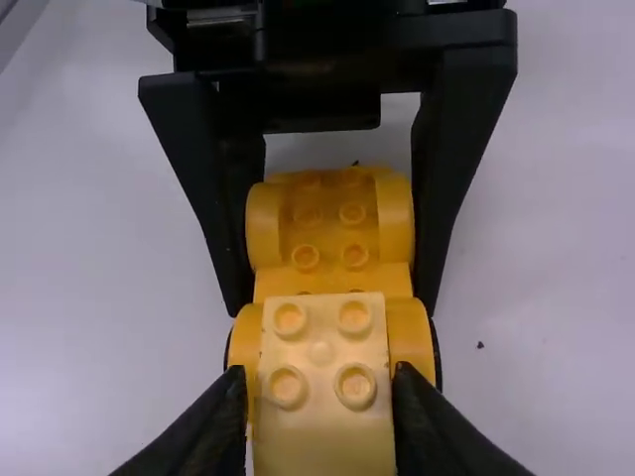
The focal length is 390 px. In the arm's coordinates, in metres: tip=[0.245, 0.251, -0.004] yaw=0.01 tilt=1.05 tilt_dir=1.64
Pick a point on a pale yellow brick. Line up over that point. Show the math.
Pale yellow brick: at (322, 407)
Where the gripper would land: (321, 385)
Offset right in the image ≈ 0.000 m
Offset up in the image ≈ -0.006 m
Image right, in the arm's axes = (cos(yaw), sin(yaw)) = (cos(0.01), sin(0.01)) = (1.000, 0.010)
Image up, in the arm's axes = (-sin(yaw), cos(yaw)) = (-0.010, 1.000)
Move = offset right × image right + offset up × image up = 0.000 × (1.000, 0.010) + (-0.006) × (-0.010, 1.000) = (0.000, -0.006) m
New position = tip + move = (0.245, 0.251) + (0.000, -0.006) = (0.245, 0.245) m
Distance to move = √(0.000² + (-0.006)²) = 0.006 m
Lined up already (within 0.02 m)? 0.006 < 0.02, so yes
